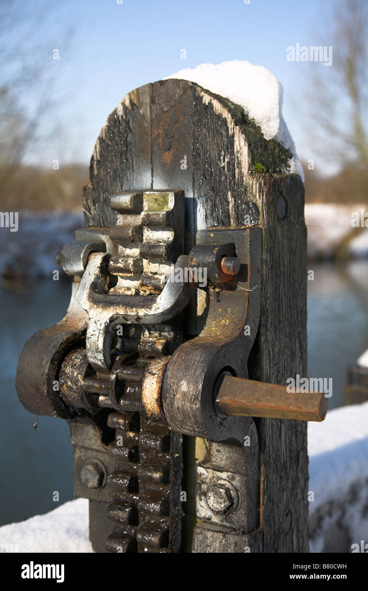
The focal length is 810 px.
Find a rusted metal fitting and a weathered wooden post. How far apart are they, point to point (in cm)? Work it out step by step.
Rusted metal fitting: at (269, 401), depth ≈ 76.1 cm
Weathered wooden post: at (261, 299), depth ≈ 87.1 cm
Offset in the image plane ≈ 9.5 cm
Depth offset = 87.1 − 76.1 = 11.0 cm
Distance = √(offset in the image plane² + depth offset²) = √(9.5² + 11.0²) = 14.5 cm
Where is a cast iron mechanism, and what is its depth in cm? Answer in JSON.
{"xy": [155, 371], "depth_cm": 81.5}
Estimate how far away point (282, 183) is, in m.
0.896
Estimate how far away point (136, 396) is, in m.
0.833
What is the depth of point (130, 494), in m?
0.900
